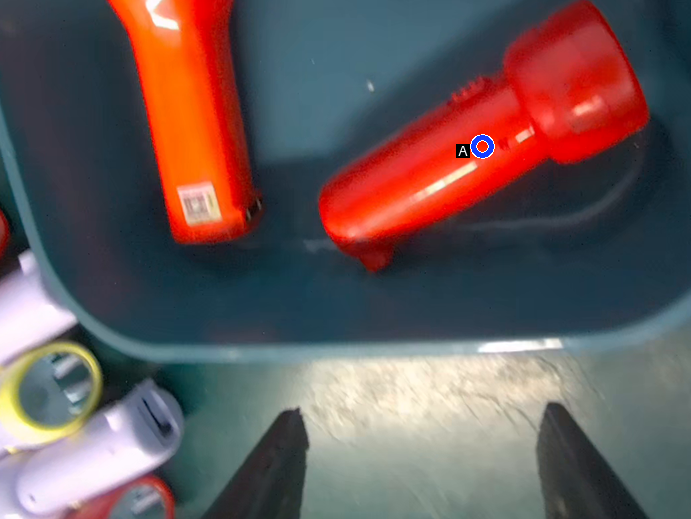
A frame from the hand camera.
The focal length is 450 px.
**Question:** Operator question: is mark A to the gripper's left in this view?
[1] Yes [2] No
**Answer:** 2

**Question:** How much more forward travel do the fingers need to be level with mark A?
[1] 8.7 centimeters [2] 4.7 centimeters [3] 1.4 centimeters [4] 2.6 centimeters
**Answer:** 1

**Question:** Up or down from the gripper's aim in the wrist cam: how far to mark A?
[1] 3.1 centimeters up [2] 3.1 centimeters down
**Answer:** 1

